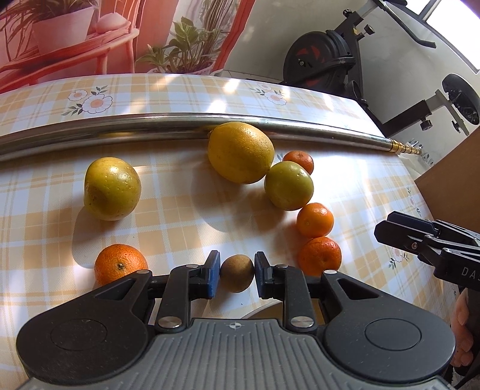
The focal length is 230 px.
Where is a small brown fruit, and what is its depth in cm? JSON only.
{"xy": [237, 271], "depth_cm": 13.6}
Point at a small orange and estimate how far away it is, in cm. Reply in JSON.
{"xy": [117, 260], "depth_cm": 12.2}
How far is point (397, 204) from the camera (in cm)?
32.2
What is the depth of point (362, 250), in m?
0.238
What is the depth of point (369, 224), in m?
0.265
